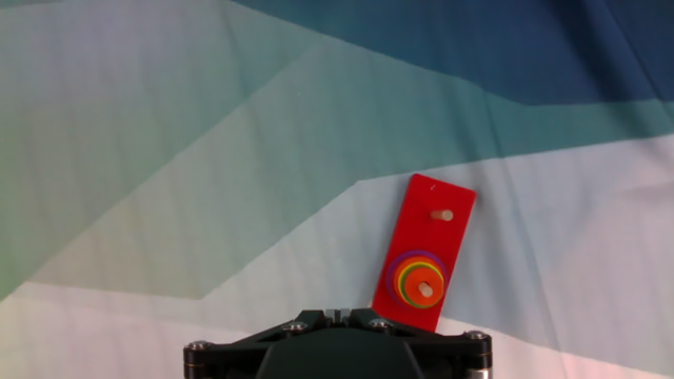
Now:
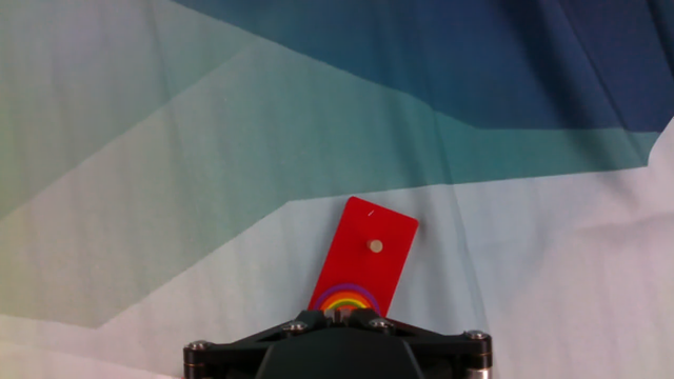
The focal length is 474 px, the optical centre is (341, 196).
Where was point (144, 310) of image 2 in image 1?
[240, 281]
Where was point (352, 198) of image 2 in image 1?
[415, 175]
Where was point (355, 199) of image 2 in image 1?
[418, 176]
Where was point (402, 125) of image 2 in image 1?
[456, 107]
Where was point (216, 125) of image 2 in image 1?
[290, 117]
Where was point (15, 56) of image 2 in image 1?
[109, 65]
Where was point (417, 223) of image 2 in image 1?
[474, 194]
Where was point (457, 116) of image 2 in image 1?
[506, 96]
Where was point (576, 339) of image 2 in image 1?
[621, 290]
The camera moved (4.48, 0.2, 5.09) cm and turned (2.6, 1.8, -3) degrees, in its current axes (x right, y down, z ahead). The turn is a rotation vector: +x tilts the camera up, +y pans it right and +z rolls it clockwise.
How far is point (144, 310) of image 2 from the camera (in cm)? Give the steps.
In image 1: (240, 281)
Lens distortion: small
With the camera's turn undone = (240, 281) rotated by (-2.6, -1.8, 3) degrees = (218, 298)
Disparity in x = 218 - 144 = 74 px
Pixels from centre = 218 - 341 = -123 px
Depth = (focal length · move right - pixels from centre · move ahead) / disparity = (474 · 4.48 - (-123) · 5.09) / 74 = (2123.52 - (-626.07)) / 74 = 2749.59 / 74 = 37.2 cm
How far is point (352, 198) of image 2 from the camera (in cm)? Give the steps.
In image 1: (415, 175)
Lens distortion: small
With the camera's turn undone = (415, 175) rotated by (-2.6, -1.8, 3) degrees = (400, 200)
Disparity in x = 400 - 352 = 48 px
Pixels from centre = 400 - 341 = 59 px
Depth = (focal length · move right - pixels from centre · move ahead) / disparity = (474 · 4.48 - 59 · 5.09) / 48 = (2123.52 - 300.31) / 48 = 1823.21 / 48 = 38.0 cm
